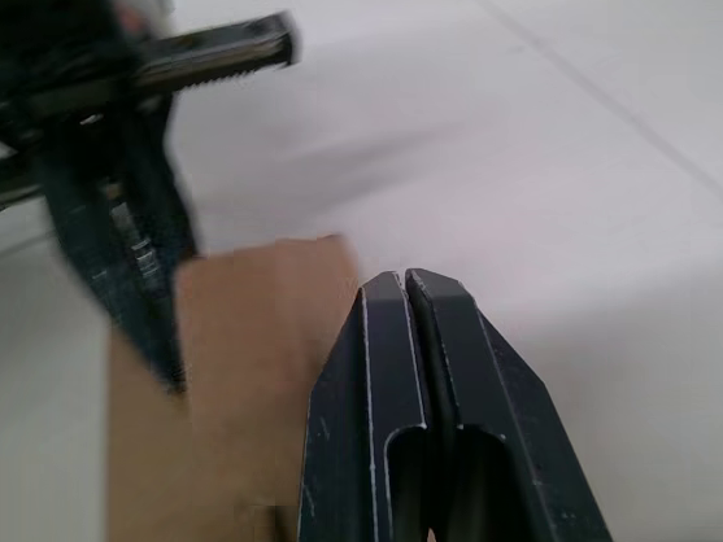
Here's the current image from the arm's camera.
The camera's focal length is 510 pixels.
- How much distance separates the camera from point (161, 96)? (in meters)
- 0.144 m
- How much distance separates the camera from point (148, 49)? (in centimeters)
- 13.5 cm
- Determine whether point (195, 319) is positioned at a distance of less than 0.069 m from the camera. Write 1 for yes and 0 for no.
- 0
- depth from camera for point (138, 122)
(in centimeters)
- 13.8 cm
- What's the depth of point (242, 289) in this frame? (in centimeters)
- 11.4 cm
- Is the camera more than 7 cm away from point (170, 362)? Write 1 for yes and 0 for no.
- 1
